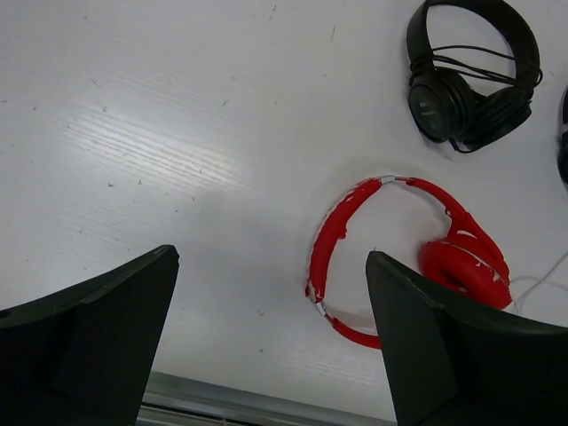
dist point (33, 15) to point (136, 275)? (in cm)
31.4 cm
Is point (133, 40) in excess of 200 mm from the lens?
Yep
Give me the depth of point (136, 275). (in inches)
4.4 in
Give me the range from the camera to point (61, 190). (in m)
0.310 m
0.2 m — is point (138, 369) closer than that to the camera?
Yep
